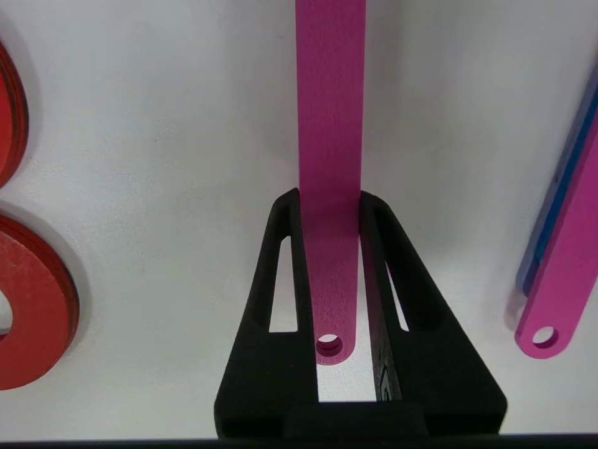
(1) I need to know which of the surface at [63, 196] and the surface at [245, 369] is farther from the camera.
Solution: That's the surface at [63, 196].
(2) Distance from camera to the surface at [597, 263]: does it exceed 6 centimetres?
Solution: Yes
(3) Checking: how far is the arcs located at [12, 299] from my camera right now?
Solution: The camera is 14.2 centimetres from the arcs located at [12, 299].
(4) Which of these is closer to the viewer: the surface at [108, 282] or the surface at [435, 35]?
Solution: It looks like the surface at [435, 35] is nearer.
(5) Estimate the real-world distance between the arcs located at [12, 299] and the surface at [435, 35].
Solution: They're about 16.8 centimetres apart.
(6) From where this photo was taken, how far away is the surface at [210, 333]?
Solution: Close to 15.7 centimetres.
